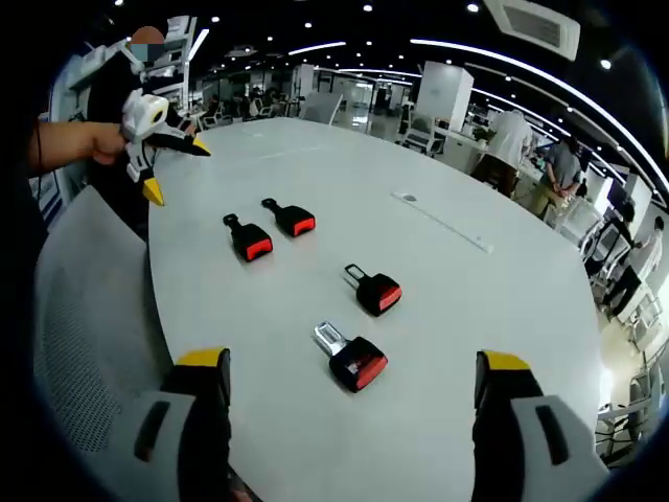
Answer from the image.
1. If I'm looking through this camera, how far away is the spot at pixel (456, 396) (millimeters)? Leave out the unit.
199
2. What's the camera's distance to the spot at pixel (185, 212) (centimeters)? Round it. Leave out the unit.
41
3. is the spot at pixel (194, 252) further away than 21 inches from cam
No.
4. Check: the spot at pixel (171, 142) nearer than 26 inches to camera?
Yes.
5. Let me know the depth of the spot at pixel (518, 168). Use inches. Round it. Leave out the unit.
83
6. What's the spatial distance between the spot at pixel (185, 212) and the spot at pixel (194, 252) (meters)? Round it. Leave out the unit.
0.17
